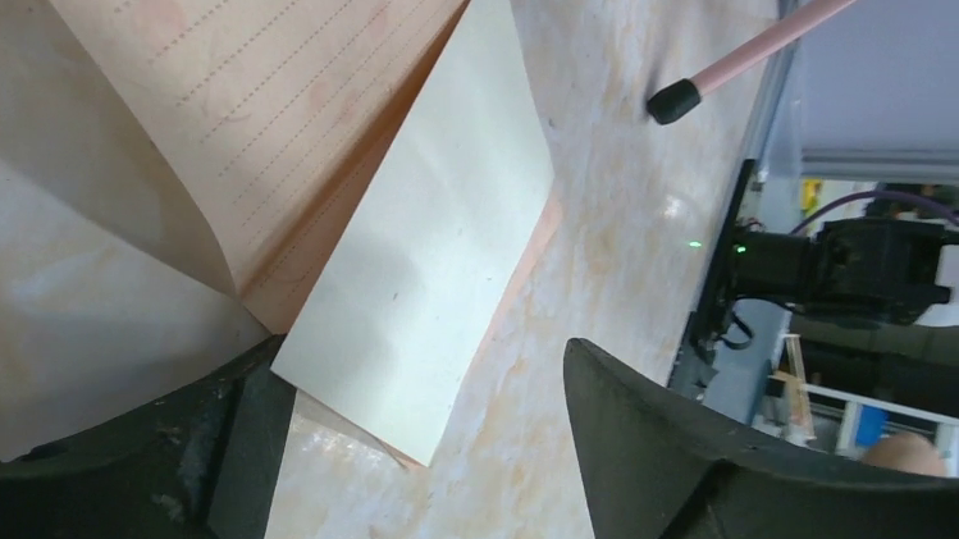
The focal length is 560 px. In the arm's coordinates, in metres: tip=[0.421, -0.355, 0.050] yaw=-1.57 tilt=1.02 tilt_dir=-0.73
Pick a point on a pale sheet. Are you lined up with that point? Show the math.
Pale sheet: at (394, 316)
Where the gripper would land if it went straight down: (371, 338)
Offset right in the image ≈ 0.010 m
Offset up in the image ≈ 0.004 m
Image right, in the arm's axes = (cos(yaw), sin(yaw)) = (cos(-1.57), sin(-1.57)) = (0.001, -1.000)
Image up, in the arm's axes = (-sin(yaw), cos(yaw)) = (1.000, 0.001)
Move = offset right × image right + offset up × image up = 0.010 × (0.001, -1.000) + 0.004 × (1.000, 0.001) = (0.004, -0.010) m
Target = tip + move = (0.421, -0.355) + (0.004, -0.010) = (0.425, -0.365) m
Distance to move = √(0.004² + (-0.010)²) = 0.011 m
Lined up (within 0.02 m)? 0.011 < 0.02, so yes
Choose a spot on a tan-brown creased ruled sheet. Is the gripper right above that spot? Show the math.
Tan-brown creased ruled sheet: at (255, 63)
Where the gripper would land if it went straight down: (371, 338)
Offset right in the image ≈ -0.031 m
Offset up in the image ≈ 0.073 m
Image right, in the arm's axes = (cos(yaw), sin(yaw)) = (cos(-1.57), sin(-1.57)) = (0.001, -1.000)
Image up, in the arm's axes = (-sin(yaw), cos(yaw)) = (1.000, 0.001)
Move = offset right × image right + offset up × image up = -0.031 × (0.001, -1.000) + 0.073 × (1.000, 0.001) = (0.073, 0.031) m
Target = tip + move = (0.421, -0.355) + (0.073, 0.031) = (0.494, -0.324) m
Distance to move = √(0.073² + 0.031²) = 0.079 m
Lined up (within 0.02 m)? 0.079 ≥ 0.02, so no
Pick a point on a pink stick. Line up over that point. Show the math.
Pink stick: at (805, 22)
Where the gripper would land if it went straight down: (371, 338)
Offset right in the image ≈ 0.271 m
Offset up in the image ≈ 0.132 m
Image right, in the arm's axes = (cos(yaw), sin(yaw)) = (cos(-1.57), sin(-1.57)) = (0.001, -1.000)
Image up, in the arm's axes = (-sin(yaw), cos(yaw)) = (1.000, 0.001)
Move = offset right × image right + offset up × image up = 0.271 × (0.001, -1.000) + 0.132 × (1.000, 0.001) = (0.132, -0.271) m
Target = tip + move = (0.421, -0.355) + (0.132, -0.271) = (0.553, -0.626) m
Distance to move = √(0.132² + (-0.271)²) = 0.301 m
Lined up to begin with (within 0.02 m)? 0.301 ≥ 0.02, so no
